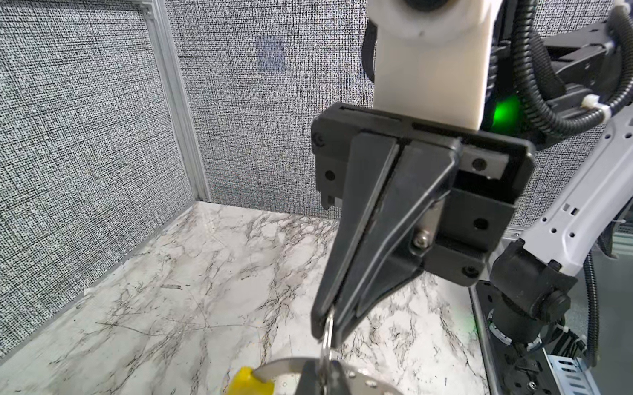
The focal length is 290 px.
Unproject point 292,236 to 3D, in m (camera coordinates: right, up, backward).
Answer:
(-0.056, -0.090, -0.677)

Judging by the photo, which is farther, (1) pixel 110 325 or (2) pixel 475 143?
(1) pixel 110 325

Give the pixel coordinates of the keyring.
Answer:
[280, 367]

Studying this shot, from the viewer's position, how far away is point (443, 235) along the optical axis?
14.6 cm

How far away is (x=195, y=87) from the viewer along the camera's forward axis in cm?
75.3

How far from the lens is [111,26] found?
60.3 centimetres

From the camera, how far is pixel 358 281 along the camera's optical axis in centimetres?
9.5

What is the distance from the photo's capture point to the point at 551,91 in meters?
0.186

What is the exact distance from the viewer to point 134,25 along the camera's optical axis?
0.651m

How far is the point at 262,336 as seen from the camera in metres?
0.453

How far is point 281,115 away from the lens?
0.721 metres

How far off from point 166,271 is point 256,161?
350mm

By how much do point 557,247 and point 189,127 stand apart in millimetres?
827

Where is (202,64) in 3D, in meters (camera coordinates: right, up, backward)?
(-0.277, 0.301, -0.721)

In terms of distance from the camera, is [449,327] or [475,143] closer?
[475,143]

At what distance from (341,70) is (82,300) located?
0.668 m

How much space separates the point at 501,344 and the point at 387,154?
0.448 m

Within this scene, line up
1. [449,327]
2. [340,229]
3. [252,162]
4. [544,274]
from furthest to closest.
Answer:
[252,162] → [449,327] → [544,274] → [340,229]
